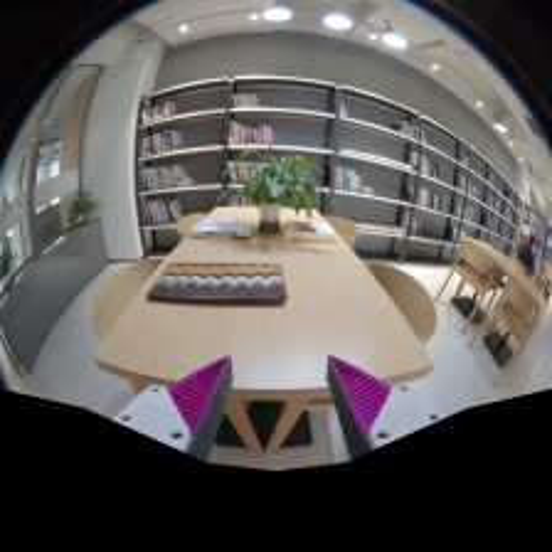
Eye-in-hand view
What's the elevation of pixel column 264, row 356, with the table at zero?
0 mm
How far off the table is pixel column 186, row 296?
16 mm
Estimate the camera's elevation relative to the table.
301 mm
